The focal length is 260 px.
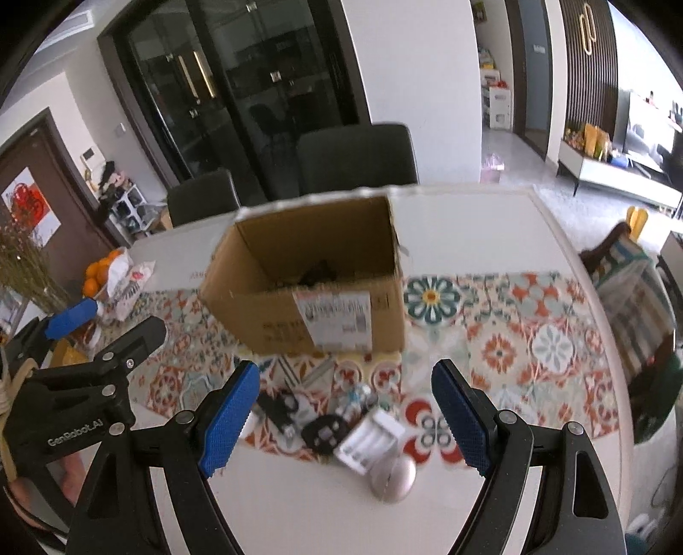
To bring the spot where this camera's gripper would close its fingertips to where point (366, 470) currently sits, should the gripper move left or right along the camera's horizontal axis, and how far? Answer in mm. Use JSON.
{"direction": "right", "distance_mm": 22}

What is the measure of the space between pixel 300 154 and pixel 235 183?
49.29 inches

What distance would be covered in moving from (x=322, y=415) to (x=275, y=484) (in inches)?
4.72

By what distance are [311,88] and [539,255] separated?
139.9 centimetres

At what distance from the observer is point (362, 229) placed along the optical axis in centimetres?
36.2

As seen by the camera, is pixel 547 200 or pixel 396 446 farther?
pixel 547 200

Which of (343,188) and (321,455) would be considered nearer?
(321,455)

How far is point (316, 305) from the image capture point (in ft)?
0.860

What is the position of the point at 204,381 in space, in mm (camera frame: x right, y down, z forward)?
(-239, 149, 383)

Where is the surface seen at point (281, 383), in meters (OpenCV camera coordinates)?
(-0.092, 0.129, 0.358)

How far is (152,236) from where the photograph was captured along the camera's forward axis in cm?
83.2

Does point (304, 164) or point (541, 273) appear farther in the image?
point (304, 164)

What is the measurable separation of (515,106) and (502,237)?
335.5 cm

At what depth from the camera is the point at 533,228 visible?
43.2 centimetres

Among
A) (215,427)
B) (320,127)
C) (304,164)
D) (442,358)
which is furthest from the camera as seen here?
(320,127)

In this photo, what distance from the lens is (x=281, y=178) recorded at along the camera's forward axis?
162.5cm

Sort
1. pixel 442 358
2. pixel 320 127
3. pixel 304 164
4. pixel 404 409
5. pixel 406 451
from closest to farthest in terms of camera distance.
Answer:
pixel 406 451, pixel 404 409, pixel 442 358, pixel 304 164, pixel 320 127

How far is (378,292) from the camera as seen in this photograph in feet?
0.792

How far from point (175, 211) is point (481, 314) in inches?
40.86

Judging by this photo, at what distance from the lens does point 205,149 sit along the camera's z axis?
4.915 feet

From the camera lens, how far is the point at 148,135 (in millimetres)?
1236

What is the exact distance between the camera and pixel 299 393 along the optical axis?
0.342 meters

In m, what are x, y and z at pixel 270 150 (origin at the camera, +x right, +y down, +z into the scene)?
(-0.480, -0.922, 1.458)

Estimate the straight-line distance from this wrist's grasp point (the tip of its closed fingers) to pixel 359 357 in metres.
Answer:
0.236

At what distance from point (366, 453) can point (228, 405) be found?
0.782ft

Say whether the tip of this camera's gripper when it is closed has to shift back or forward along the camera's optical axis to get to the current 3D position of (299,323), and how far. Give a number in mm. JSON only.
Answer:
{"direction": "forward", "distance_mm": 166}

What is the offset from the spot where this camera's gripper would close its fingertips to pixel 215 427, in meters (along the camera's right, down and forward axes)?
(-0.044, 0.008, -0.058)
